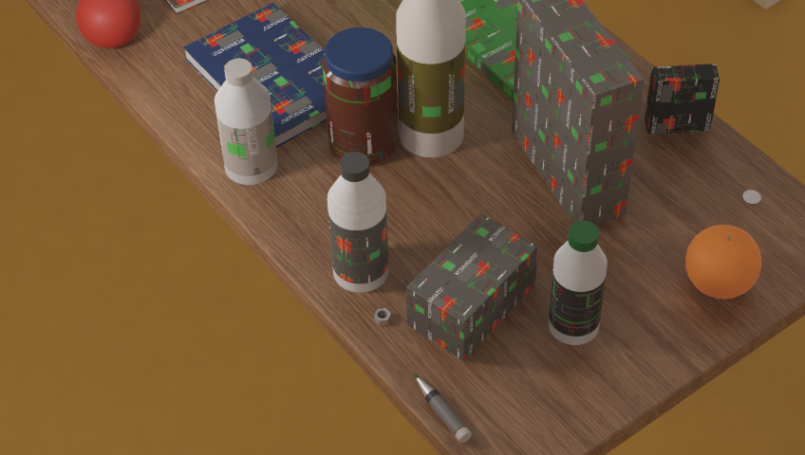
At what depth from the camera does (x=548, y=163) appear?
1774mm

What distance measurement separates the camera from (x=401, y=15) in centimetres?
170.0

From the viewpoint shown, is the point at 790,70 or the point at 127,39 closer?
the point at 127,39

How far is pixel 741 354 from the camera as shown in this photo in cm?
166.3

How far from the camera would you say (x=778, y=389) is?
2731 millimetres

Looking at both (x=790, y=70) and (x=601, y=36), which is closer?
(x=601, y=36)

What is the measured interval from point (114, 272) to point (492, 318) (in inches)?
56.07

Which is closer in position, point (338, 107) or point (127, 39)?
point (338, 107)

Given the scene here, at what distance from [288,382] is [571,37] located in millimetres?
1264

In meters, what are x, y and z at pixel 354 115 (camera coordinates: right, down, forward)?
(-0.053, -0.125, 1.754)

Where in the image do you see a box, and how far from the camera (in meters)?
(471, 286), 1.621 meters

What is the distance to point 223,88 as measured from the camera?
1.727m

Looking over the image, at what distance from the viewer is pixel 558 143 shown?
1.724m

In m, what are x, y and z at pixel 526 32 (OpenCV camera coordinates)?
(0.134, -0.211, 1.706)

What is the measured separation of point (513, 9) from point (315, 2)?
0.830ft

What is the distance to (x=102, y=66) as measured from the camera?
1.939 metres

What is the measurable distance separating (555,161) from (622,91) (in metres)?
0.168

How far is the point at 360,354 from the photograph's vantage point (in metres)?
1.652

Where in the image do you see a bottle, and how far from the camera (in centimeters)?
[358,227], 162.0 centimeters
